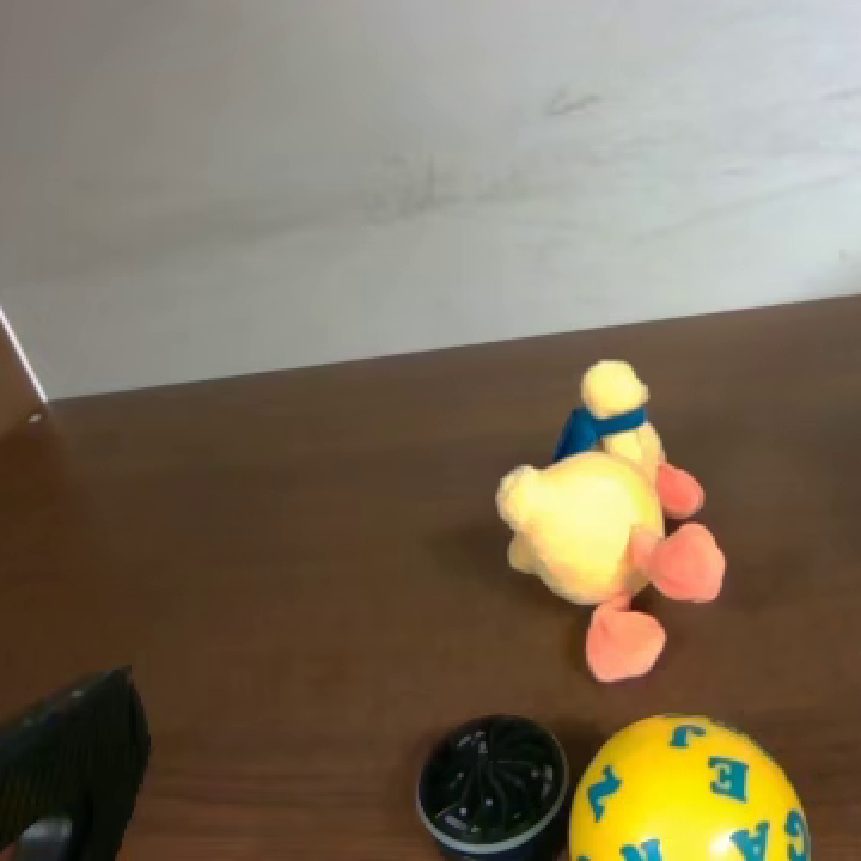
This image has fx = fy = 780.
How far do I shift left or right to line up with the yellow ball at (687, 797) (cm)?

4.7 cm to the right

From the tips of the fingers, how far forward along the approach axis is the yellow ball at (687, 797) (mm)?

73 mm

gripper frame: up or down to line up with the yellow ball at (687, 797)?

down

